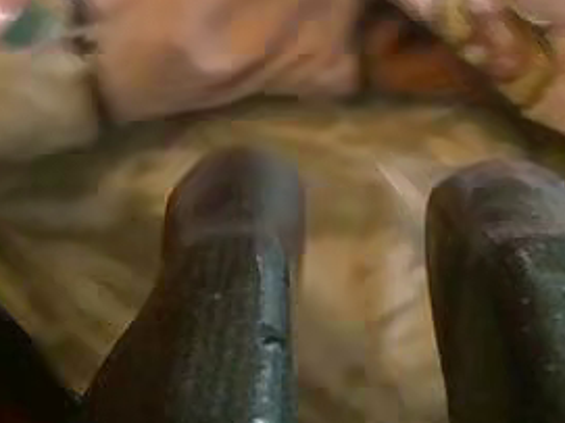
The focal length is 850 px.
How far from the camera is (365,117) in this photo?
0.41 metres

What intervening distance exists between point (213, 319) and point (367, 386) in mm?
342

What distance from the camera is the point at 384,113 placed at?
41.6cm

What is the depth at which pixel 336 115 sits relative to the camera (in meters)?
0.41

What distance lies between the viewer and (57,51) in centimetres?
38.2

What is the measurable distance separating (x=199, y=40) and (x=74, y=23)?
0.06 meters

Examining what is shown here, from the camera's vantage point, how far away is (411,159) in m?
0.41

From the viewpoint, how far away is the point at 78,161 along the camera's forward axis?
1.407 ft

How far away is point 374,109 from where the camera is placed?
41.6cm

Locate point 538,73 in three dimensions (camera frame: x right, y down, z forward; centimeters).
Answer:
(12.4, -6.7, 40.2)

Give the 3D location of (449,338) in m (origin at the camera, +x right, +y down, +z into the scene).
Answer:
(0.017, 0.013, 0.086)

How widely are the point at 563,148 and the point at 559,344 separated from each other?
0.37 m

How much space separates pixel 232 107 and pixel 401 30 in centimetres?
9.1

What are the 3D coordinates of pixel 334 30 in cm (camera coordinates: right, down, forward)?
(2.5, -8.7, 39.7)

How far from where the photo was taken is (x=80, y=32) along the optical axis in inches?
15.13

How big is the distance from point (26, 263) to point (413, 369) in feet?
0.81

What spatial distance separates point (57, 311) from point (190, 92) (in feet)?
0.62

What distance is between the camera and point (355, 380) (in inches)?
15.74
